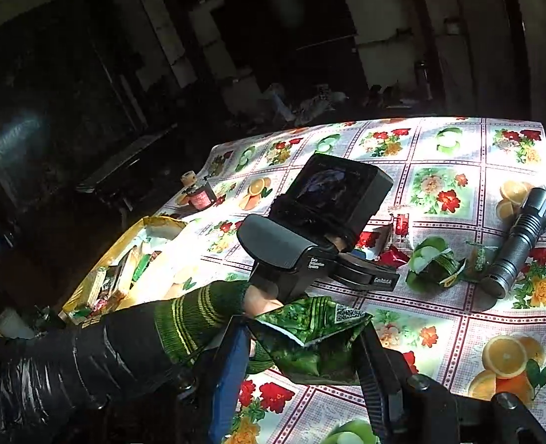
Query: Could you estimate how much farther pixel x=510, y=300 is from the camera than pixel x=413, y=388?
1: 0.084 m
2: 0.379 m
3: 0.039 m
4: 0.178 m
Result: 4
Query: Distance from pixel x=173, y=231 to pixel x=510, y=300?
1: 0.612 m
2: 0.968 m
Result: 1
Query: Quick one: depth of pixel x=113, y=87?
1: 0.938 m
2: 1.687 m
3: 3.035 m
Result: 3
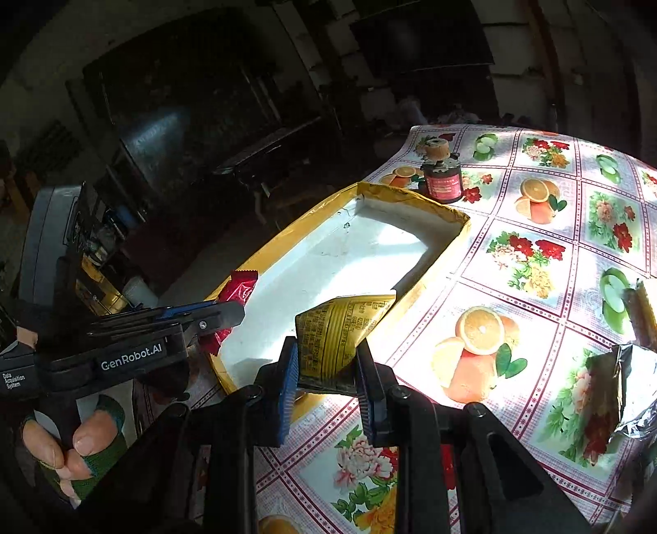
Query: Could you estimate how much farther pixel x=207, y=201 is from the camera than pixel x=464, y=281?
1: 1.579 m
2: 2.315 m
3: 4.974 m
4: 3.393 m
Result: 2
Query: Distance from pixel x=149, y=166 to pixel x=464, y=281?
1: 3.001 m
2: 0.695 m
3: 1.445 m
Result: 1
Query: Quick one: depth of pixel x=149, y=166?
1: 1.281 m
2: 0.796 m
3: 2.063 m
4: 0.494 m
Result: 3
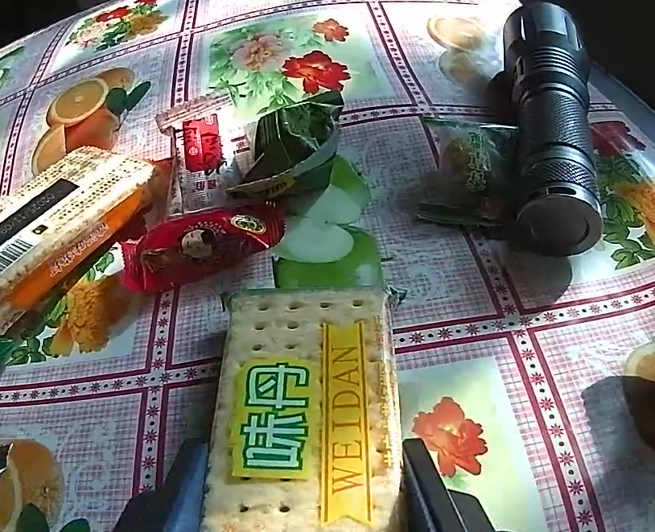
Query: Could you estimate how much farther pixel x=150, y=112 is from the camera than pixel x=209, y=398?
1: 0.105 m
2: 0.202 m
3: 0.055 m
Result: 1
Query: Distance from pixel x=459, y=53 to pixel x=306, y=270?
1: 0.175 m
2: 0.111 m
3: 0.071 m
Result: 1
Query: Quick one: depth of pixel x=41, y=154?
1: 0.186 m
2: 0.262 m
3: 0.368 m
Result: 2
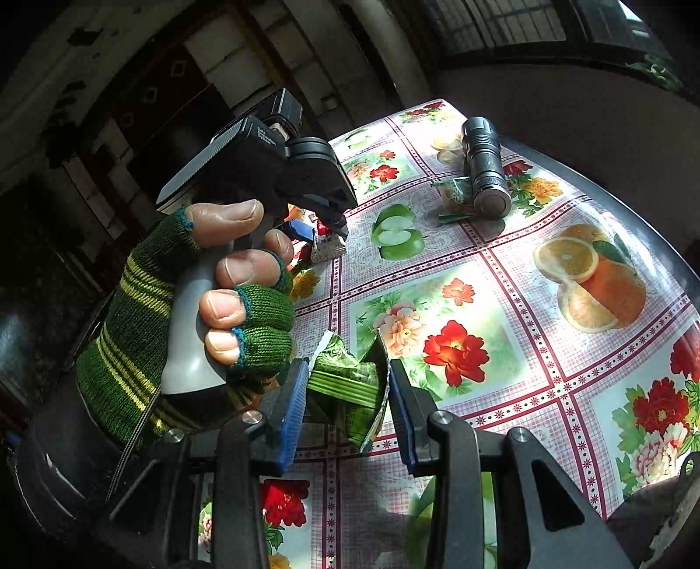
Query: Could you estimate how much farther pixel x=573, y=318 is from the camera than pixel x=435, y=471?
1: 0.093 m
2: 0.050 m
3: 0.027 m
4: 0.170 m
Result: 2
Query: Distance from pixel x=226, y=375 to pixel x=435, y=471?
1: 0.040 m
2: 0.185 m
3: 0.086 m
4: 0.018 m
Result: 3
Query: Quick one: depth of pixel x=191, y=441?
1: 0.129 m
2: 0.064 m
Result: 2
